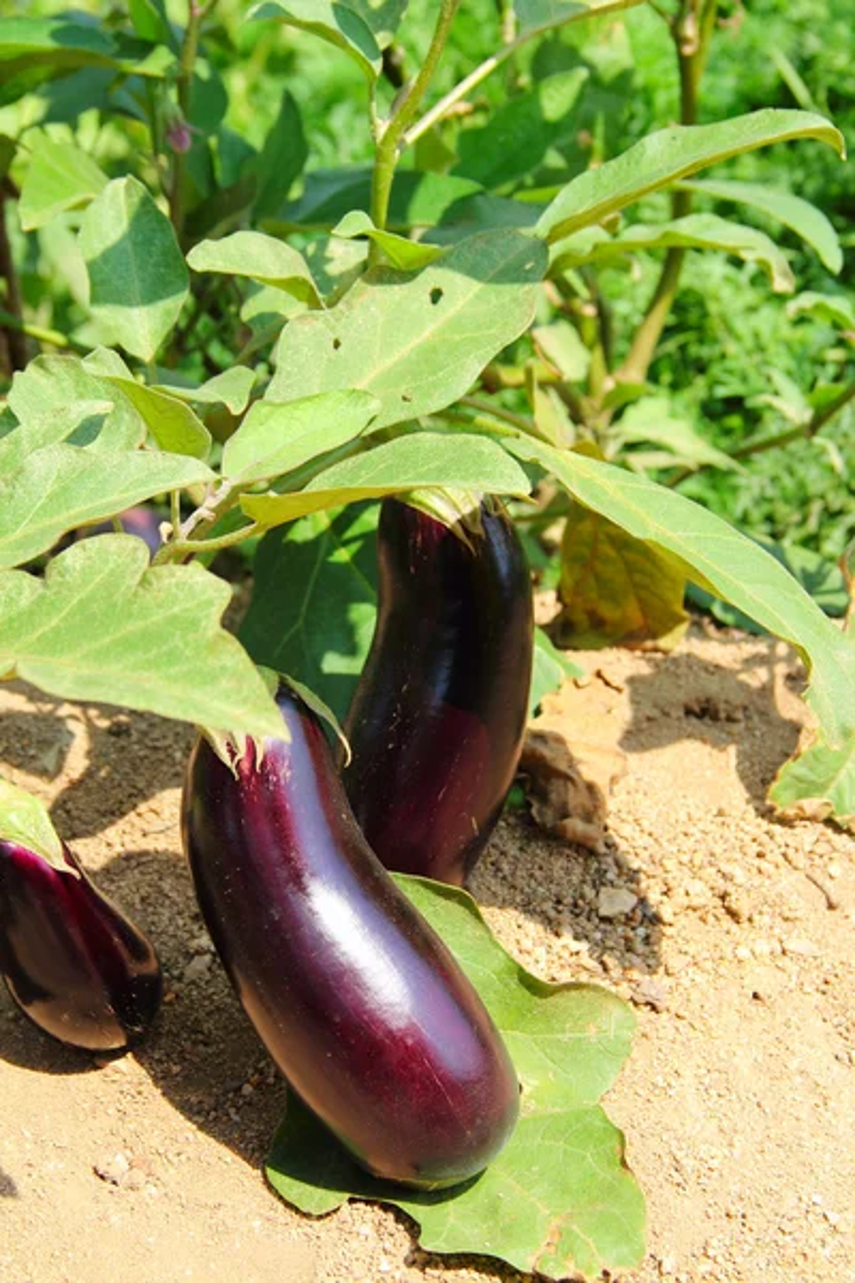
[request] How far would I have to move to get from point (723, 976) to the green leaf @ (550, 1142) in a straight line, in millimeters?
[reply] Straight line: 141 mm.
[request] Give me the range from the camera to the dark purple eggplant @ (343, 965). Measure in millimeters.
[reply] Around 912 mm.
[request] What's the range from the camera to the green leaf @ (550, 1142), in millimeters?
[reply] The depth is 949 mm.
[request] Estimate the distance from the camera to point (653, 920). Measure in millimeters.
[reply] I'd estimate 1090 mm.
